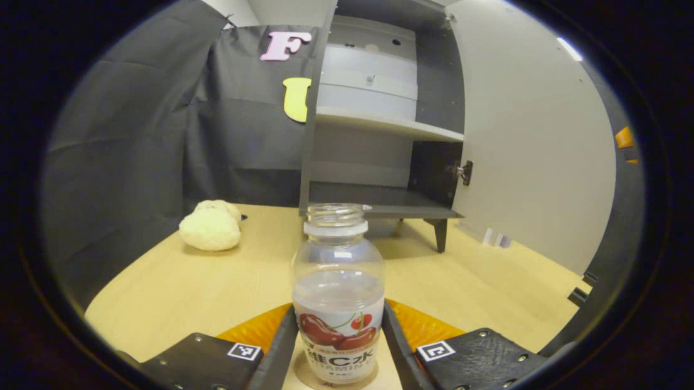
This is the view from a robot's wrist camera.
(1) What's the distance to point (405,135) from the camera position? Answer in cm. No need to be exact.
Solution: 54
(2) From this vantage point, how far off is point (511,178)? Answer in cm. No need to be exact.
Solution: 29
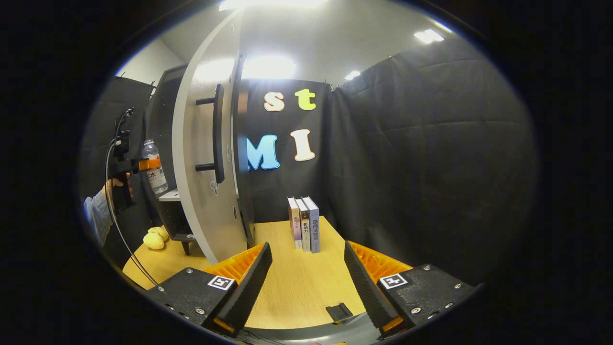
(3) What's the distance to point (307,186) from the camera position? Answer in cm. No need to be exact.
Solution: 123
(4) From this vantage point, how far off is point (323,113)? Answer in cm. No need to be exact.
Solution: 132
